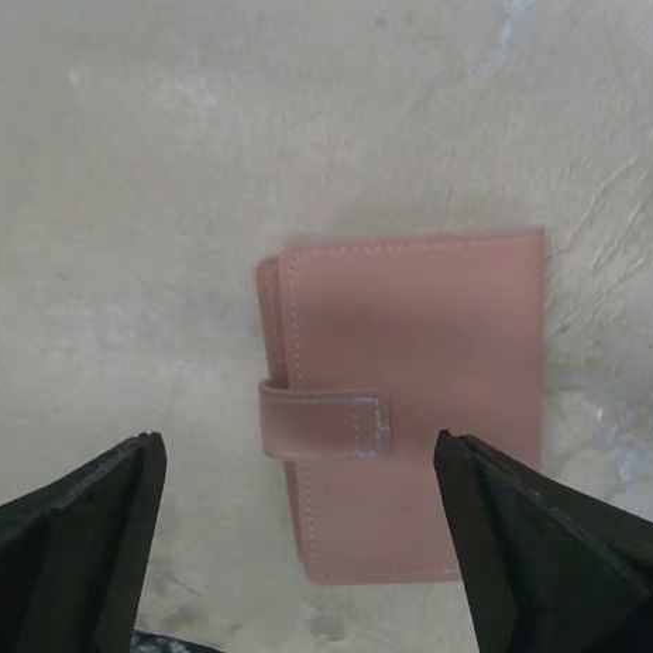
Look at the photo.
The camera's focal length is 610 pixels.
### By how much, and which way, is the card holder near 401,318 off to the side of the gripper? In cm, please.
Right 2.9 cm

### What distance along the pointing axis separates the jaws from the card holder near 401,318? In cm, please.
Approximately 4.4 cm

